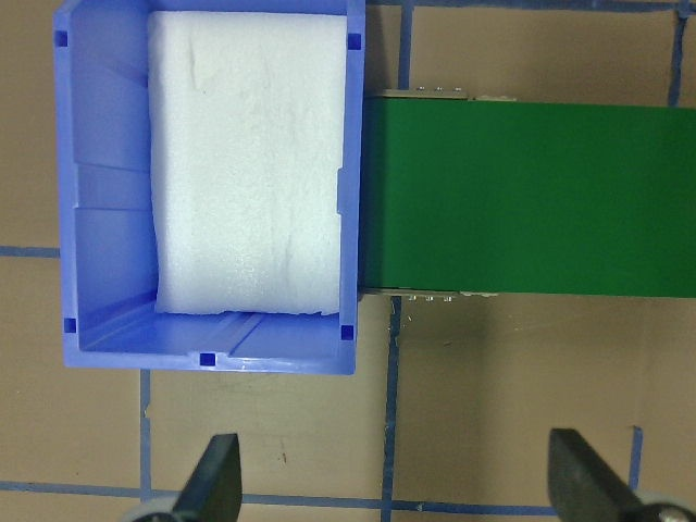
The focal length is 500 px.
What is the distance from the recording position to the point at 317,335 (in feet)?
1.323

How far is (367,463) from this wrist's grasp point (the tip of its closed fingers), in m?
0.365

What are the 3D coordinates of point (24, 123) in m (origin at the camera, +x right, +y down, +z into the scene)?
(-0.306, -0.131, 0.471)

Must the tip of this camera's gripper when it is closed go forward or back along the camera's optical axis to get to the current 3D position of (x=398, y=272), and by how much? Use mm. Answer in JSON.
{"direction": "forward", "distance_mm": 245}

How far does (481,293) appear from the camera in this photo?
0.406m

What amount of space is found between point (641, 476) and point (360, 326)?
12.31 inches

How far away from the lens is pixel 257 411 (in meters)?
0.494

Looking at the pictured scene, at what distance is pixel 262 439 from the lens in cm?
49.6

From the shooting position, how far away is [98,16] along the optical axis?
0.360m

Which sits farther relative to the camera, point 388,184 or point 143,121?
point 143,121

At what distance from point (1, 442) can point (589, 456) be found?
572 mm

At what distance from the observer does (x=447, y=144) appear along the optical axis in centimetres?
39.6

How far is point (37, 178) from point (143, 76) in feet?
0.495

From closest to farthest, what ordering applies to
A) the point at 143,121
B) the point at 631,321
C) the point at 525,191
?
1. the point at 525,191
2. the point at 143,121
3. the point at 631,321

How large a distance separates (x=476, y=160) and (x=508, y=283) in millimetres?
101

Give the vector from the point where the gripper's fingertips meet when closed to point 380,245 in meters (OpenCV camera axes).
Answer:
(0.011, -0.072, 0.244)

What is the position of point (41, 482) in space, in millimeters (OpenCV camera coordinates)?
(-312, 222, 507)

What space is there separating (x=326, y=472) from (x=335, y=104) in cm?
34.9

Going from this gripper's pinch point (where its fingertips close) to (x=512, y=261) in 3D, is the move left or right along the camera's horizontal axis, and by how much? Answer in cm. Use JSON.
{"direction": "right", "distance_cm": 11.7}

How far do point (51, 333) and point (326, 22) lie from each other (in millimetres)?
389

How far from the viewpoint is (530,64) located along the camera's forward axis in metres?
0.455

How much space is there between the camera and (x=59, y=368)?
49.4 centimetres

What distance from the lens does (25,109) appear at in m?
0.470

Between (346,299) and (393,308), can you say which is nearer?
(346,299)

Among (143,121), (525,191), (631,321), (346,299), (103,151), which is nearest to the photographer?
(346,299)

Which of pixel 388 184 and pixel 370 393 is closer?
pixel 388 184

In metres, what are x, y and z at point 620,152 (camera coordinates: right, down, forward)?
(0.212, -0.087, 0.395)
